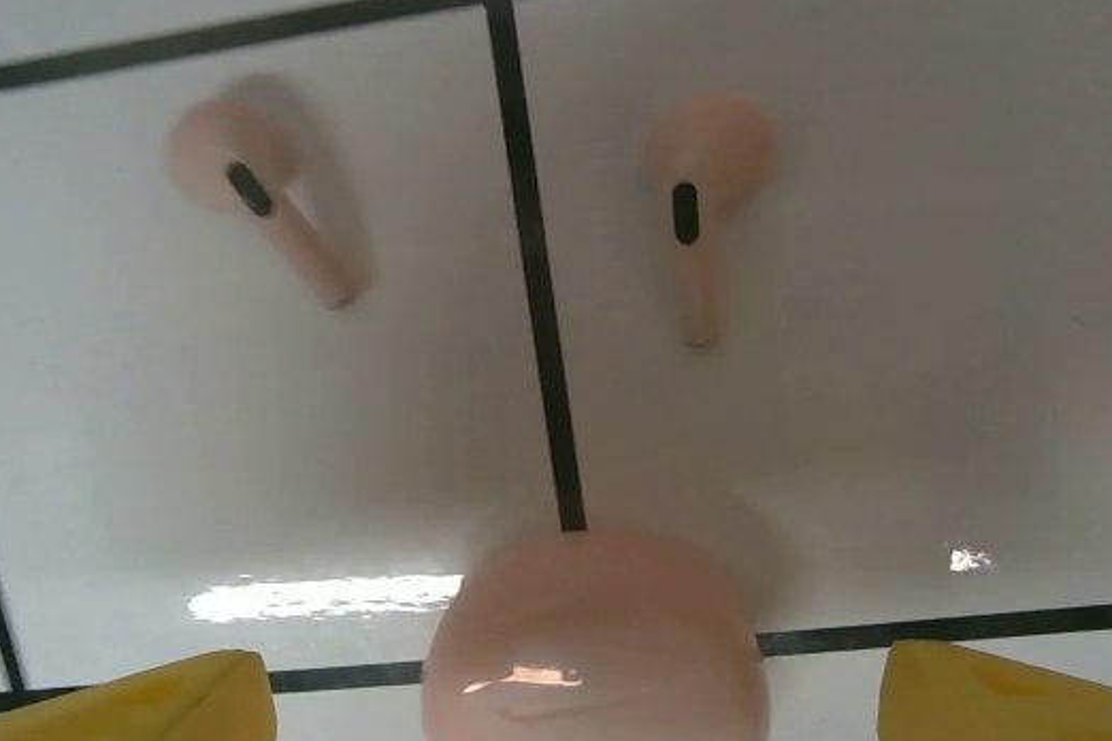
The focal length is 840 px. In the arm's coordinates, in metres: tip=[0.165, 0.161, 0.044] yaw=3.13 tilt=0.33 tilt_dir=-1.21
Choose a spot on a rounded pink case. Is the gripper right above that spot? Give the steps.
Rounded pink case: pixel (593, 722)
Where the gripper would land: (591, 609)
Error right in the image ≈ 0.001 m
Error up in the image ≈ -0.015 m
Image right, in the arm's axes = (cos(yaw), sin(yaw)) = (cos(3.13), sin(3.13)) = (-1.000, 0.012)
Image up, in the arm's axes = (-sin(yaw), cos(yaw)) = (-0.012, -1.000)
Move = error right × image right + error up × image up = 0.001 × (-1.000, 0.012) + (-0.015) × (-0.012, -1.000) = (-0.001, 0.015) m
New position = tip + move = (0.165, 0.161) + (-0.001, 0.015) = (0.164, 0.176) m
Length of the move = √((-0.001)² + 0.015²) = 0.015 m
Lined up (within 0.02 m)? 0.015 < 0.02, so yes
